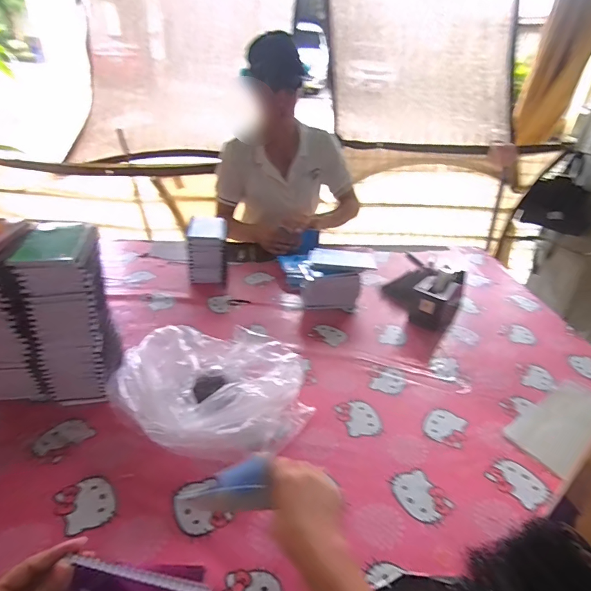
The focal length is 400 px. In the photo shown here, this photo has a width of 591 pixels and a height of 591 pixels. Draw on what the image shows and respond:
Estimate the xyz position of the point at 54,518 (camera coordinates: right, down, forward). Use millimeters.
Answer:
(-324, 301, 546)

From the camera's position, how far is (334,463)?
2.089 feet

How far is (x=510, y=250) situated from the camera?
221.0 cm

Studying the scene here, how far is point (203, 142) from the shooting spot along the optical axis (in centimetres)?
196.4

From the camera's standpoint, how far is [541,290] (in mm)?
2077

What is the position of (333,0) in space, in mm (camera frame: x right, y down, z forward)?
(156, -1224, 1678)

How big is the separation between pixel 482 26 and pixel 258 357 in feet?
6.153

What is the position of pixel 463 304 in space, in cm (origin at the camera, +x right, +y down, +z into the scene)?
(44.0, 2.3, 105.9)

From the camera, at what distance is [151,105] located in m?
1.763

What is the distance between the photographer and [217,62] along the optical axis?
1818 millimetres

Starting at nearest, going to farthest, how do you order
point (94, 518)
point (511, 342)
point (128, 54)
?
point (94, 518)
point (511, 342)
point (128, 54)

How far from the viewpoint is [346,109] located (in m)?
1.745

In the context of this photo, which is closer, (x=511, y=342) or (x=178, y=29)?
(x=511, y=342)

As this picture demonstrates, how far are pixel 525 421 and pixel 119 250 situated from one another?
1.185m

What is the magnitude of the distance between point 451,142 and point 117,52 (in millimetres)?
1439

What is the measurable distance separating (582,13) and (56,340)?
8.549ft

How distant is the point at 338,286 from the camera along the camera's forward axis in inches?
40.10

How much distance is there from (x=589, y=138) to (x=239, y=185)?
1543 mm

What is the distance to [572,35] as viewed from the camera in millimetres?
1999

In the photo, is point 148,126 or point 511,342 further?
point 148,126

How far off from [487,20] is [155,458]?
6.936ft

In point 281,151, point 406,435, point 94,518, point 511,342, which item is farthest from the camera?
point 281,151
